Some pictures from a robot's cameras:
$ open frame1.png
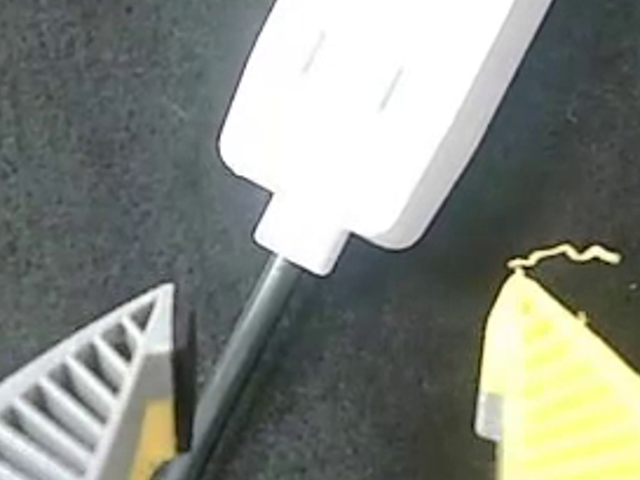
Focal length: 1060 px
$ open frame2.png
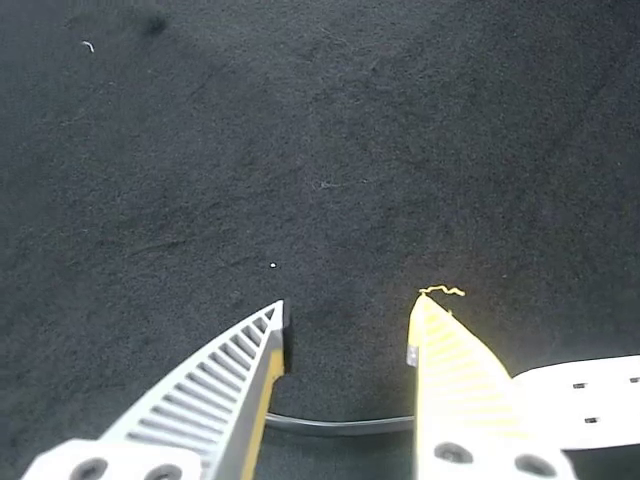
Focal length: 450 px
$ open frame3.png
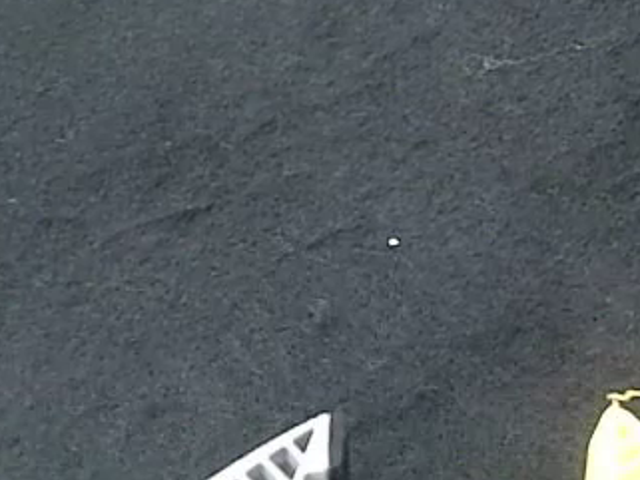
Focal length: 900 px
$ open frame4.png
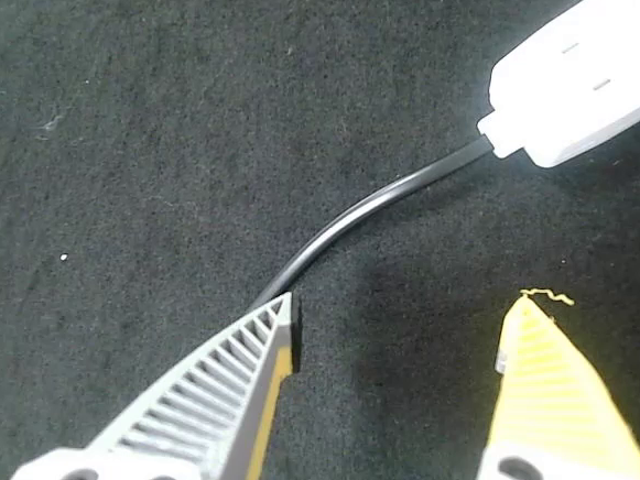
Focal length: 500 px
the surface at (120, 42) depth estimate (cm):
18
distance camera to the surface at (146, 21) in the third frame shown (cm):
23
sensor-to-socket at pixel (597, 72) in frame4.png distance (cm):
11
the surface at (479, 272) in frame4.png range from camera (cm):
14
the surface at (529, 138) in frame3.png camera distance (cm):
20
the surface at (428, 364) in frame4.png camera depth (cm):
14
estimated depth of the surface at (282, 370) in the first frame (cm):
15
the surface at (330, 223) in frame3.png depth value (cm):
20
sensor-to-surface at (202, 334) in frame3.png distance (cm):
19
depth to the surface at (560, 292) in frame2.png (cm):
20
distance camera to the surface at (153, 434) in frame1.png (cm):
11
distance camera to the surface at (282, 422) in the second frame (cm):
18
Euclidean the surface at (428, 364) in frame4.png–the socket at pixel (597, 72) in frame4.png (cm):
8
